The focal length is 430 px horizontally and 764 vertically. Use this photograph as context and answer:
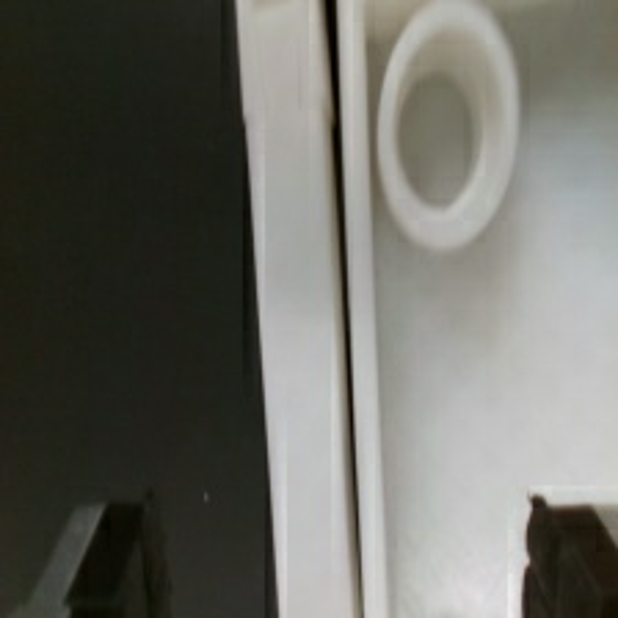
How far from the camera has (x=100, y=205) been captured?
154 mm

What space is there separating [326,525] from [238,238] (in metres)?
0.061

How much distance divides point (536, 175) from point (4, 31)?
0.597 feet

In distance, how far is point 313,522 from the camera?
0.121 meters

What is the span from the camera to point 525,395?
13.6 cm

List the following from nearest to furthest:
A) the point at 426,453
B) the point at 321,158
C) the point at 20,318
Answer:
the point at 321,158, the point at 426,453, the point at 20,318

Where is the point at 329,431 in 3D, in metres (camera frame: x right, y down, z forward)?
(0.004, 0.020, 0.119)

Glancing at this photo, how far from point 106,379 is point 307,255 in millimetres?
87

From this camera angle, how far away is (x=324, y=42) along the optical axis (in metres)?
0.115

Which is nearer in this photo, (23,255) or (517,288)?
(517,288)

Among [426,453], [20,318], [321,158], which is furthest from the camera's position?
[20,318]

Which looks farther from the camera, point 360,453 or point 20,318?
point 20,318

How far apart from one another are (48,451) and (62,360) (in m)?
0.020

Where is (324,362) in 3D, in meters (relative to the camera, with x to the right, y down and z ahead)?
(0.003, 0.009, 0.118)

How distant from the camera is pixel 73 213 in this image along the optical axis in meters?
0.156

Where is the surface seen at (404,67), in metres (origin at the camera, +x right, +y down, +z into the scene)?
(0.023, -0.034, 0.111)

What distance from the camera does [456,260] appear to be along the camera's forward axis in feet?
0.445

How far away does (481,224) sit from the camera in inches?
4.32

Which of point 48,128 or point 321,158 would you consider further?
point 48,128

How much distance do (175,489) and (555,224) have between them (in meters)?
0.135

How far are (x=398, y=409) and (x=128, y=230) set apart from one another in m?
0.099

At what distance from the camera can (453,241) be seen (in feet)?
0.363

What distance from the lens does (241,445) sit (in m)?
0.152
